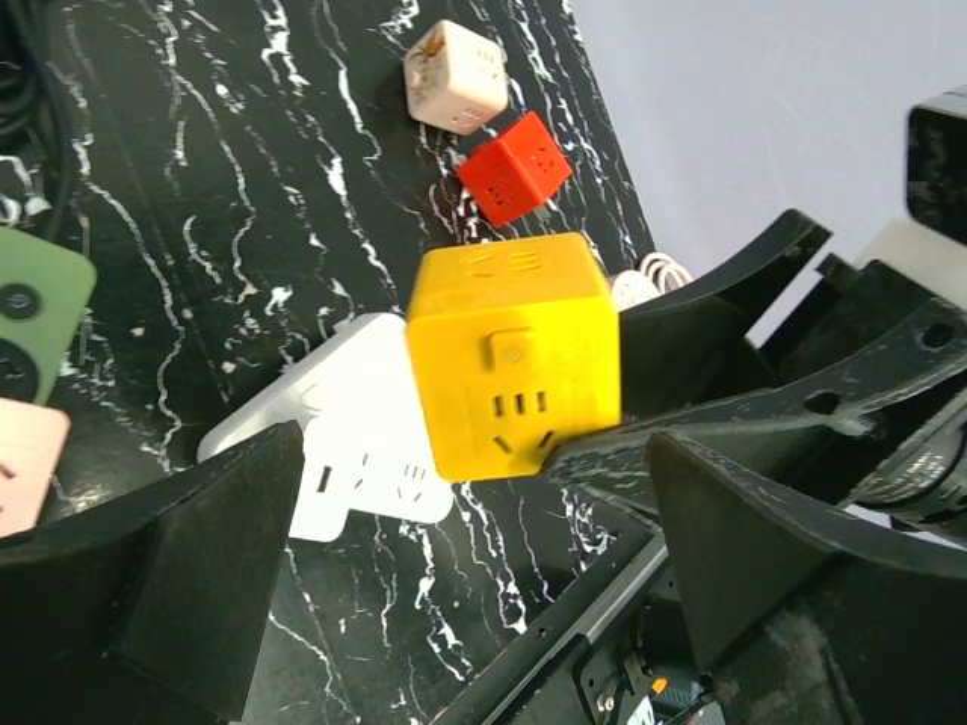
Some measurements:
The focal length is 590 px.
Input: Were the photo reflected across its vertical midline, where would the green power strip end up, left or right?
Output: Right
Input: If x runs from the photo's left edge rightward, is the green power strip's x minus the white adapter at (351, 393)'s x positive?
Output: No
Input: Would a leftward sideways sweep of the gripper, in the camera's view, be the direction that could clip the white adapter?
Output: Yes
